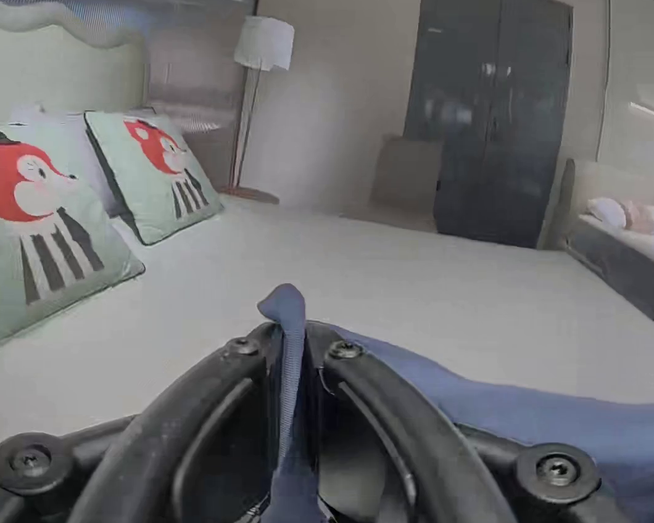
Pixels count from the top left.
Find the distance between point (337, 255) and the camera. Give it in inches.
39.4 in from the camera.
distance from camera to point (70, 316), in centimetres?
About 49.8 cm.
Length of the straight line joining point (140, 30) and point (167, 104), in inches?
Just about 17.4 in.
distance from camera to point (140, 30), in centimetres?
Around 113.6 cm.
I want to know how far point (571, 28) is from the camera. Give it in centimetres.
It's roughly 211.8 cm from the lens.
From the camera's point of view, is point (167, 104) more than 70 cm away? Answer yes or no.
yes
